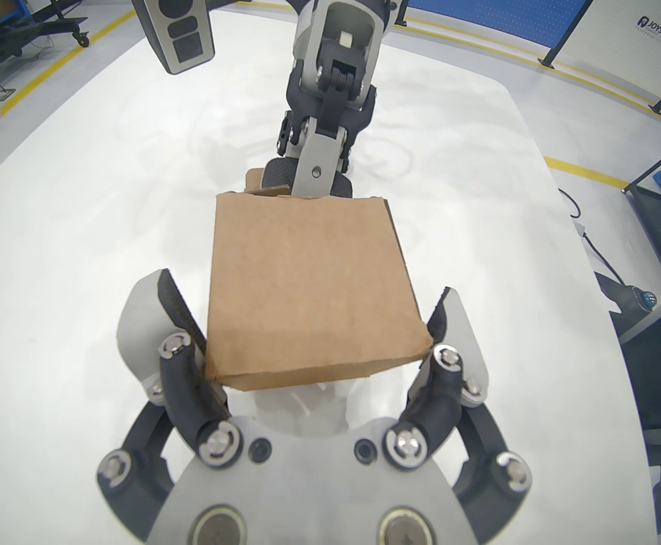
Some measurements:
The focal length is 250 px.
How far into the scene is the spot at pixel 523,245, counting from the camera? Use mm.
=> 239 mm
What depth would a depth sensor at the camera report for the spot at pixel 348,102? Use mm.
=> 122 mm
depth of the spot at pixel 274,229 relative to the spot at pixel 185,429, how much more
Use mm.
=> 44 mm
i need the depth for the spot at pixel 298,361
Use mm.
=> 81 mm
